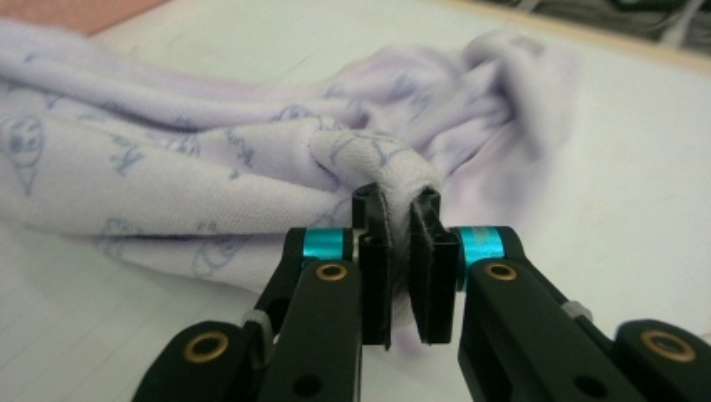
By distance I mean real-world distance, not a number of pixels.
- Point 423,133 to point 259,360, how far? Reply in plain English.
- Approximately 214 millimeters.
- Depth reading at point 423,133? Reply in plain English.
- Approximately 249 millimeters.
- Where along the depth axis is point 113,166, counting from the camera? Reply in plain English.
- 163 millimeters from the camera.
